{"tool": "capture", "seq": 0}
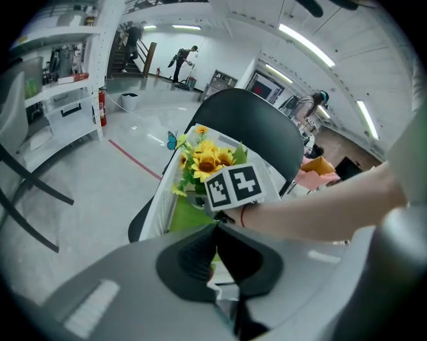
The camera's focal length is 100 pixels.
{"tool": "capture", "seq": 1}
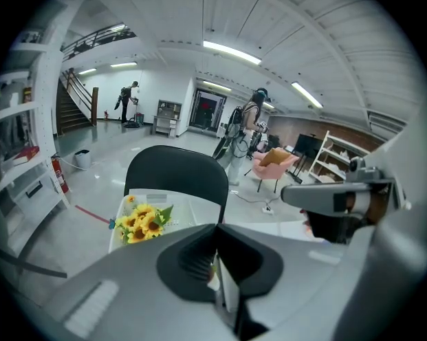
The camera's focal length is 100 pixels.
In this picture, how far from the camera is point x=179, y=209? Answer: Around 42.9 centimeters
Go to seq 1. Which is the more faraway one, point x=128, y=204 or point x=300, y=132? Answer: Point x=300, y=132
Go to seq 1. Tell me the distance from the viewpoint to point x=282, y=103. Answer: Around 388.2 centimeters
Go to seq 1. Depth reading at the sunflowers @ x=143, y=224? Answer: Around 26.9 centimeters
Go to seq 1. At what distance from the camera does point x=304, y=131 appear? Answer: Around 336.1 centimeters
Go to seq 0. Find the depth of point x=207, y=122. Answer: Around 33.4 centimeters
